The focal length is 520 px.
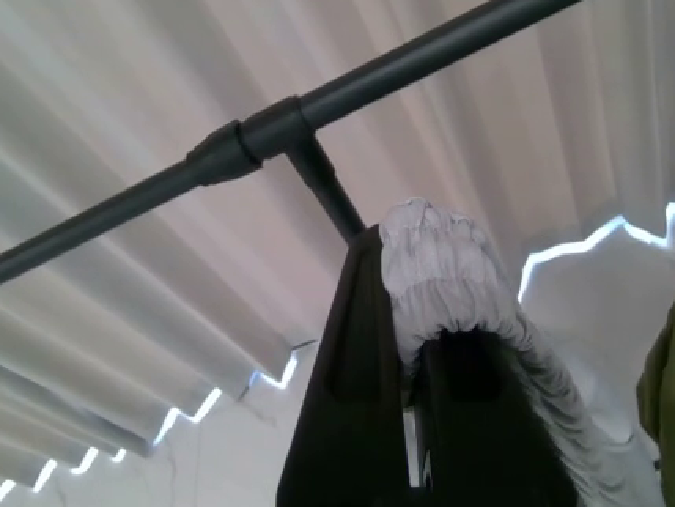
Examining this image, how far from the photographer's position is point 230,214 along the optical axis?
128.5cm

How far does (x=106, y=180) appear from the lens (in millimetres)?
1160

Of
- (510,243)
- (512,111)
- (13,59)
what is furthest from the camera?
(510,243)

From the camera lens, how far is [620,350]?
1.260m

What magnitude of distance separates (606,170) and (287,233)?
33.74 inches

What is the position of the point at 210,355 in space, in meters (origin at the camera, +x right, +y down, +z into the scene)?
(-0.391, 0.313, 1.581)

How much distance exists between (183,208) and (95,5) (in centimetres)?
48.9

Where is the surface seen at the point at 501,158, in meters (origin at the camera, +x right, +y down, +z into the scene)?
(0.407, -0.236, 1.260)

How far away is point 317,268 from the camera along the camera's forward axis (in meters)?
1.445

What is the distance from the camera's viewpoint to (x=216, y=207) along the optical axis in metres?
1.264

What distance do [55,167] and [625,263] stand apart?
145.0cm

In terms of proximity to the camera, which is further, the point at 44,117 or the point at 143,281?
the point at 143,281

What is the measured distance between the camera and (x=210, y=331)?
1.512m

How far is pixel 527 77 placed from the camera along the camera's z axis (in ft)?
3.654

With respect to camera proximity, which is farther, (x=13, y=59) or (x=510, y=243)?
(x=510, y=243)

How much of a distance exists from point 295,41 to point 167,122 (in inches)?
12.43

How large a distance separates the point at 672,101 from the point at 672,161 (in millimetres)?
186

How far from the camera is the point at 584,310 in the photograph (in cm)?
137.1

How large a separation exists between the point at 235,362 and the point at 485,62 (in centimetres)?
113.9

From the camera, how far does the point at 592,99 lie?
1173 mm

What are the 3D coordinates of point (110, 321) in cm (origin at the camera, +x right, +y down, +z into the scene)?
(-61.5, 18.7, 140.0)

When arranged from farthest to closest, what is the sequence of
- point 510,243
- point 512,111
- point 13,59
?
point 510,243 → point 512,111 → point 13,59

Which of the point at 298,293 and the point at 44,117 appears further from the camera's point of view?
the point at 298,293
